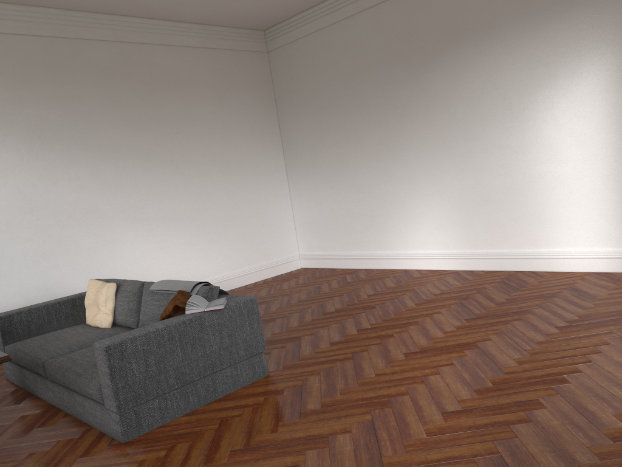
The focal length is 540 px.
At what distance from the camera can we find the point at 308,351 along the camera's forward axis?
471cm

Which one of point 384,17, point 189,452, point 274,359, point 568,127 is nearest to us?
point 189,452

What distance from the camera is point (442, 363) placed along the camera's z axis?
3941 millimetres

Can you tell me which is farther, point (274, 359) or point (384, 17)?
point (384, 17)

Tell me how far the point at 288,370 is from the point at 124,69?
4995 millimetres

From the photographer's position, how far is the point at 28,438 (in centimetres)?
374

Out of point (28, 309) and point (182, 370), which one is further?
point (28, 309)

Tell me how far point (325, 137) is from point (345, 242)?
1.67m

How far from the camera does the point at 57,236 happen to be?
258 inches

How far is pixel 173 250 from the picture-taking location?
25.1 feet

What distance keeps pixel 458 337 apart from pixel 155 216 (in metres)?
4.67

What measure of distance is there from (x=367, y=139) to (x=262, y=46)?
256 centimetres

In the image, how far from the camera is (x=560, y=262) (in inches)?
243

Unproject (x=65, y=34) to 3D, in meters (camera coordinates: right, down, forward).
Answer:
(-3.03, -2.60, 6.66)

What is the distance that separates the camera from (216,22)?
26.5ft

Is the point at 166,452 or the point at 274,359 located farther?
the point at 274,359

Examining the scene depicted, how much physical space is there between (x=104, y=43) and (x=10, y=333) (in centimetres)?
393

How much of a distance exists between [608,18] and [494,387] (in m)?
4.15

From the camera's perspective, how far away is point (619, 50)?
538 centimetres

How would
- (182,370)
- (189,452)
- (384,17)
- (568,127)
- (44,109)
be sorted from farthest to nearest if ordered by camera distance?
1. (384,17)
2. (44,109)
3. (568,127)
4. (182,370)
5. (189,452)

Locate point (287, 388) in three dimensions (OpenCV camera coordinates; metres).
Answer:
(-0.18, 1.04, 3.93)

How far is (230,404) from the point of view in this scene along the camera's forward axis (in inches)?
149

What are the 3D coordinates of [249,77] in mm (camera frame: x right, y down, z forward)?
(-982, -2695, 8662)
